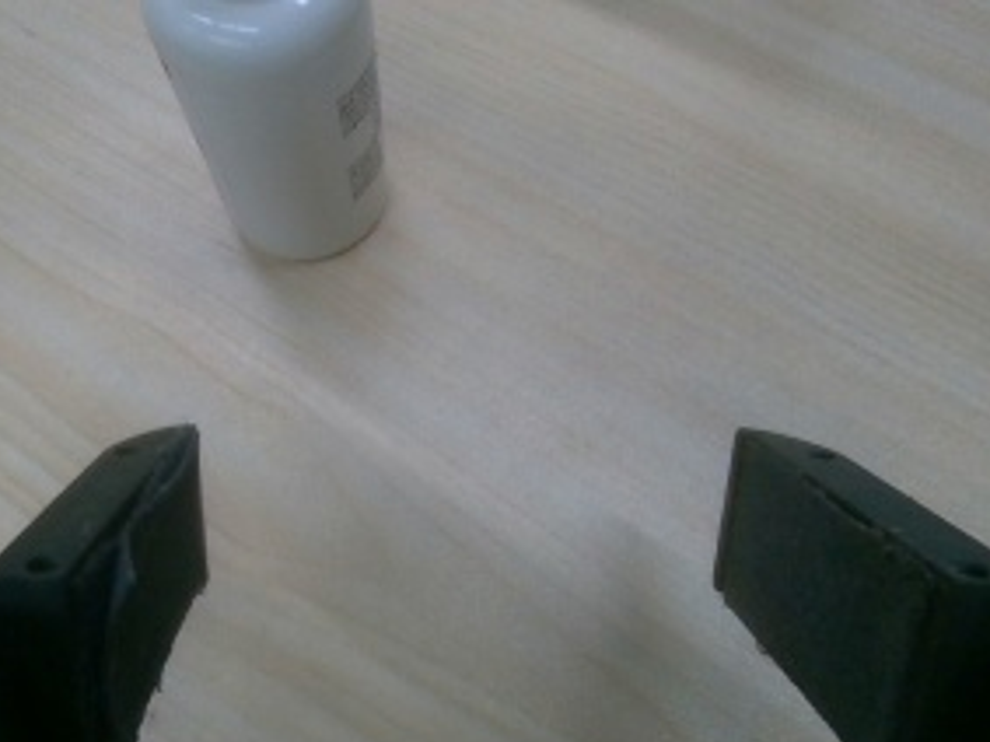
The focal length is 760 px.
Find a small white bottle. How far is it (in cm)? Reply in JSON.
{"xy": [271, 61], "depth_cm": 9.7}
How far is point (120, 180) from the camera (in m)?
0.15
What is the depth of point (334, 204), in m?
0.13
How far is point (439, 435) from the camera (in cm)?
13.1
